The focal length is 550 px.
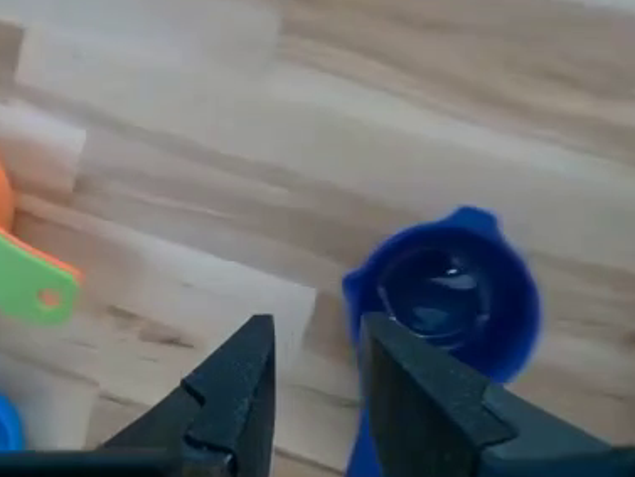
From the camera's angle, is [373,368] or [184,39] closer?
[373,368]

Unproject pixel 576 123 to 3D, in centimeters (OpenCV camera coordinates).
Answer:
(12.0, -5.4, 26.6)

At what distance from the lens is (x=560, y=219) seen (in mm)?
270

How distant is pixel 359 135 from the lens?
27.5cm

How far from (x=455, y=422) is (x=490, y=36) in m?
0.241

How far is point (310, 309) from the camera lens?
0.930 ft

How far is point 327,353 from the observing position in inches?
11.20

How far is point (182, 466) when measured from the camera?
0.035m

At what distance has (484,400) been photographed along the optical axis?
72 mm

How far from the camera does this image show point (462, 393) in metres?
0.073

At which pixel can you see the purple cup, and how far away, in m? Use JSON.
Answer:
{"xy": [450, 299], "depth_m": 0.267}

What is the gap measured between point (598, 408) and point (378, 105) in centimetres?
18.2

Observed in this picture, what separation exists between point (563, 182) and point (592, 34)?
69 mm

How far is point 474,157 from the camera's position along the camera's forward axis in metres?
0.271

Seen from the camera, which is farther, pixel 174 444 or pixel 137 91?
pixel 137 91

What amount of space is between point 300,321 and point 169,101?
13.4 centimetres

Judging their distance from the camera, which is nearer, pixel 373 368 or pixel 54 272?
pixel 373 368

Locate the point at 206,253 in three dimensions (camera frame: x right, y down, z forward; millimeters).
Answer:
(-59, 8, 286)
